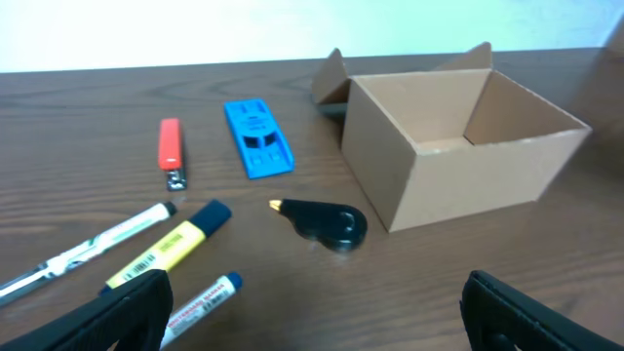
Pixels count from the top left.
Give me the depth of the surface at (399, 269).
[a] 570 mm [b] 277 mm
[b]
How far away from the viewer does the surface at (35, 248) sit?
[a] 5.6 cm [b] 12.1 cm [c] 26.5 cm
[c]
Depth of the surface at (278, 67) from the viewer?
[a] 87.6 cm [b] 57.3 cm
[b]
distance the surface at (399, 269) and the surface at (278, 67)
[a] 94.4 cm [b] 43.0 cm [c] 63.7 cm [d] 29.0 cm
[b]
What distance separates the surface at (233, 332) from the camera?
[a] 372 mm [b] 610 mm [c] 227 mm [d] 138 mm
[c]
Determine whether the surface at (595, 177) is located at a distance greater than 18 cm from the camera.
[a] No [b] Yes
[b]
